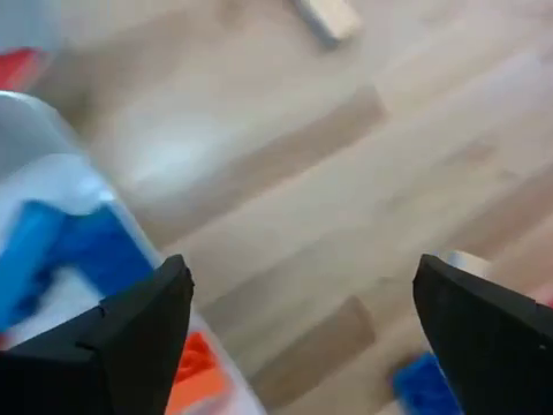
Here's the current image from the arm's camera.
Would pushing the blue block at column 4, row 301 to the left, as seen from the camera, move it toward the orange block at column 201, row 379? no
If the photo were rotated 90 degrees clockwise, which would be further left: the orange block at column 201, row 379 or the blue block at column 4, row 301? the orange block
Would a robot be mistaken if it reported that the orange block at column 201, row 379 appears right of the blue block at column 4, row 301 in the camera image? no
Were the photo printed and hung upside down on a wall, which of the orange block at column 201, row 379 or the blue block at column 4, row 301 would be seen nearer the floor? the blue block
